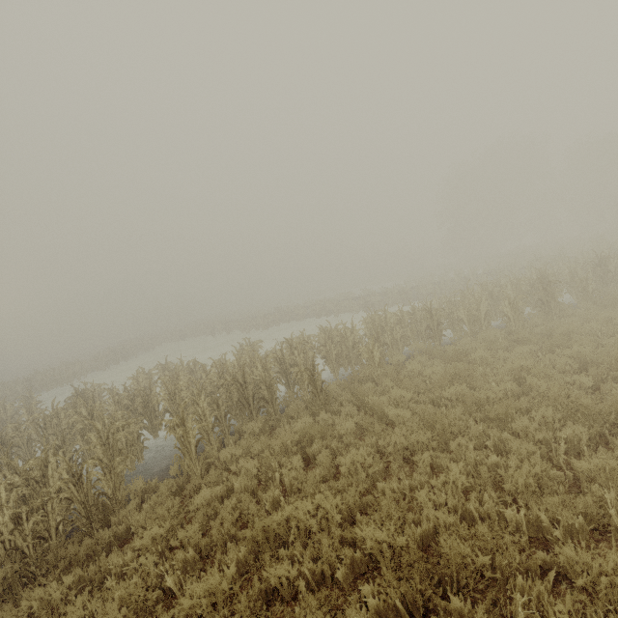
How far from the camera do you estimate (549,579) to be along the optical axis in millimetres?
3152

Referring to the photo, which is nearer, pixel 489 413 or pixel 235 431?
pixel 489 413

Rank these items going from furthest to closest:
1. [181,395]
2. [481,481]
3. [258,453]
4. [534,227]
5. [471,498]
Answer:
[534,227]
[181,395]
[258,453]
[481,481]
[471,498]

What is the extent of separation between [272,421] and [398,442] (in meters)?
3.67

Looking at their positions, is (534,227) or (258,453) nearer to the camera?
(258,453)

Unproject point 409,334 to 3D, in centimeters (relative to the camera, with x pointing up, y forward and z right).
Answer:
(-100, 1208, 394)

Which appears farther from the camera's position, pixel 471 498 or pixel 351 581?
pixel 471 498

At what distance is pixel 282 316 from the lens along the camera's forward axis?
33.5m

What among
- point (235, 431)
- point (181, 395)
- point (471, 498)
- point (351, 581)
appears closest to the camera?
point (351, 581)

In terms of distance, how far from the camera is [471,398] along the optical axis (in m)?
6.64

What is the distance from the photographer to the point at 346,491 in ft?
15.7

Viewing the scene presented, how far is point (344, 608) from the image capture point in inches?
136

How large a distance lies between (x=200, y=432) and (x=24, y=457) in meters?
7.05

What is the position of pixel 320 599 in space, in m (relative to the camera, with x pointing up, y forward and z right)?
(-3.25, 3.46, 0.12)

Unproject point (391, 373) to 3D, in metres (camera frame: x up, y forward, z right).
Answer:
(-1.87, 8.99, 2.40)

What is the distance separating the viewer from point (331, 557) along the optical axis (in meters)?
4.24

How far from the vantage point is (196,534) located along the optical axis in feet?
17.2

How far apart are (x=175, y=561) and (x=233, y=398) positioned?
4.90 m

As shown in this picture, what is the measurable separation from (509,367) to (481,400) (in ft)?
5.82

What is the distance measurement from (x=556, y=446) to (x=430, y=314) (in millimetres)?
7167

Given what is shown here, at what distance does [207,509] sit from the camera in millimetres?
5410
